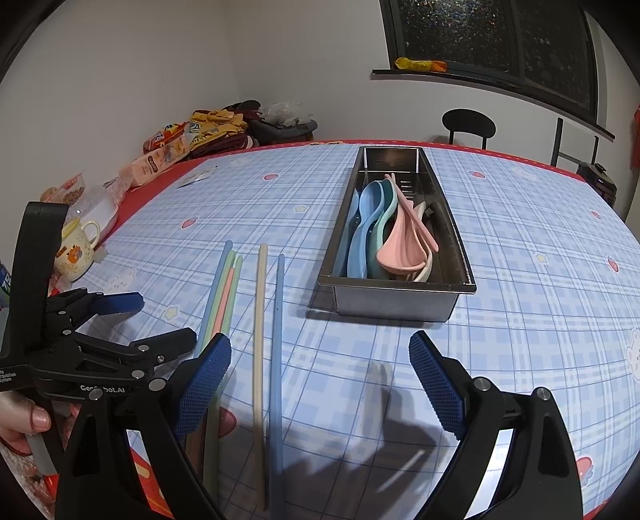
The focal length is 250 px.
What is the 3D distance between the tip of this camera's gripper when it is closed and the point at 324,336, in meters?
0.038

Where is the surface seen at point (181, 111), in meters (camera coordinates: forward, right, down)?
(0.803, -0.609, -0.684)

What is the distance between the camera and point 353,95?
3.311 feet

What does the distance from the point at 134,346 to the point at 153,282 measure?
156 millimetres

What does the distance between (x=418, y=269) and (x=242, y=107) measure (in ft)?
4.039

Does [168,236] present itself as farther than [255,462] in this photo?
Yes

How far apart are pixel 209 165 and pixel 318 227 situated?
0.475 meters

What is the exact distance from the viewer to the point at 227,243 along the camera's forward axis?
27.0cm

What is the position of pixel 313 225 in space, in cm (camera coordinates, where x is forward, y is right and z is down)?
(27.0, -0.6, -4.5)

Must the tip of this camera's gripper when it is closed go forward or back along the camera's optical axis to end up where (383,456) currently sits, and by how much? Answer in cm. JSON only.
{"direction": "back", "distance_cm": 2.9}

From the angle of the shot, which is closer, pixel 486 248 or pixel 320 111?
pixel 486 248

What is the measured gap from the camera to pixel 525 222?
223mm

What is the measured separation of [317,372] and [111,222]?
53.9cm

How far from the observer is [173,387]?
0.216ft

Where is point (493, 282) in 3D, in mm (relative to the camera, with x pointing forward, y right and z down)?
(172, 149, 14)

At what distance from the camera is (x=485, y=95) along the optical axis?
2.525 feet

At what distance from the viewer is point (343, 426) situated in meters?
0.117

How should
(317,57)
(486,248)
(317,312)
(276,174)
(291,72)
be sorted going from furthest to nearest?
(291,72) > (317,57) > (276,174) > (486,248) > (317,312)

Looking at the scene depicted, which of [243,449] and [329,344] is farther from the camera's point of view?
[329,344]

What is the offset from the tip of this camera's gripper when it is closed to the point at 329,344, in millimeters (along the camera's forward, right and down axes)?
(31, 6, 16)

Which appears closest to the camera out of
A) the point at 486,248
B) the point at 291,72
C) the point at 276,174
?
the point at 486,248

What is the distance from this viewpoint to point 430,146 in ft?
1.474

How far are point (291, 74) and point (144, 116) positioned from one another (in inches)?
30.26

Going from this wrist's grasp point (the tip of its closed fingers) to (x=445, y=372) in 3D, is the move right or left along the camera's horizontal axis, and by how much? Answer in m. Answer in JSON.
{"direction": "right", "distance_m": 0.045}

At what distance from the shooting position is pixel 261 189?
14.50 inches

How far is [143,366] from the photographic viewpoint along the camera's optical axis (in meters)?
0.103

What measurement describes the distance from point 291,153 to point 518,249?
1.540 ft
